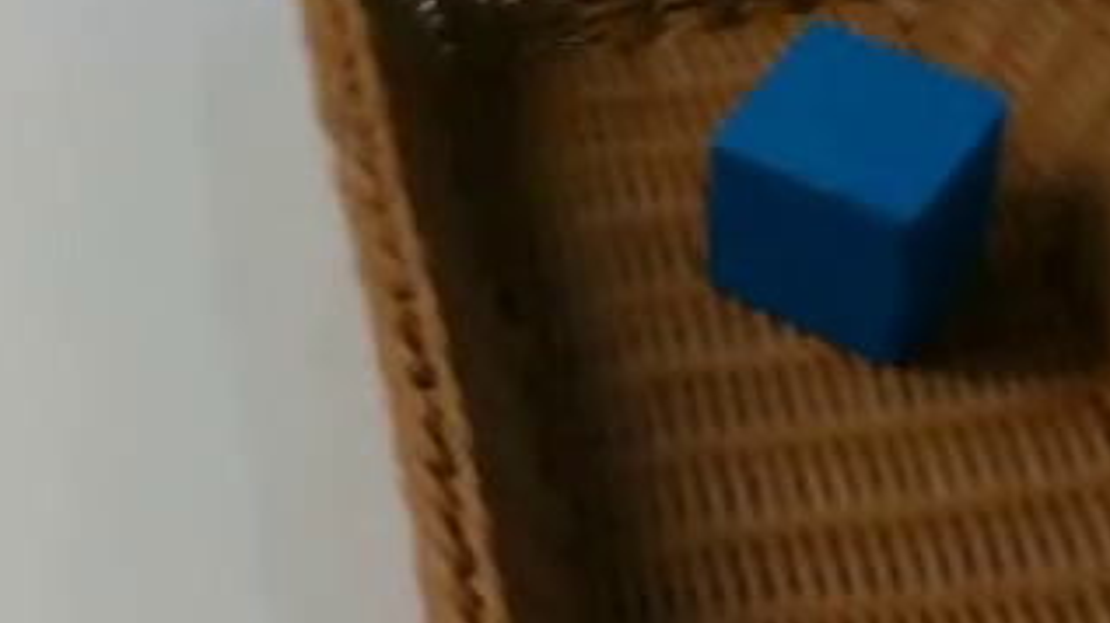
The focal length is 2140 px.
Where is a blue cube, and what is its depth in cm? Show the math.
Position in the image: (859, 162)
Opposite edges: (791, 325), (907, 54)
Size in the image = sqrt((907 - 791)**2 + (325 - 54)**2) = 295 px
True size ~ 6.8 cm
Depth = focal length * true size / size in the image = 2140 * 6.8 / 295 = 49.3 cm
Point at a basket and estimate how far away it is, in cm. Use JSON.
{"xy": [779, 600], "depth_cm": 47.0}
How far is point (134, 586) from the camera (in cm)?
48.9
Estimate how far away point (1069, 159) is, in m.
0.527
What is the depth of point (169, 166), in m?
0.578
